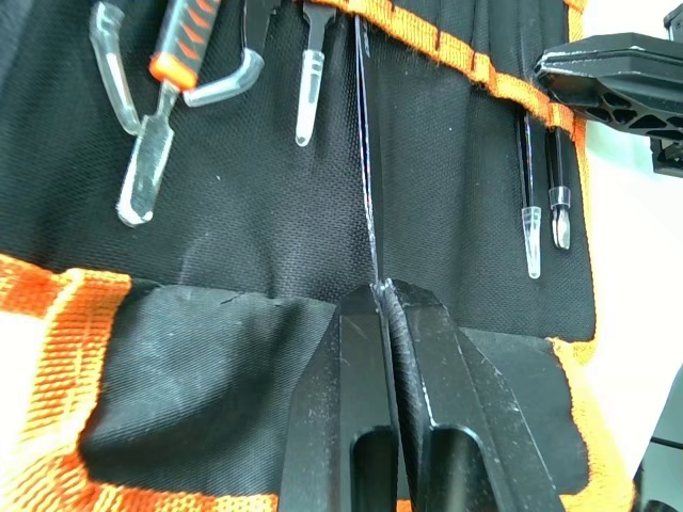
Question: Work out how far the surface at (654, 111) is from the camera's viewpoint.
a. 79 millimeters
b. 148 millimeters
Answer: b

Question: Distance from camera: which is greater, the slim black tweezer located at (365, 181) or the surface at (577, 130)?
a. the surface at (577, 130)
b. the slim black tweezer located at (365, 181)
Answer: a

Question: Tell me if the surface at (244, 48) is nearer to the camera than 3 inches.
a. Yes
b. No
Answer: b

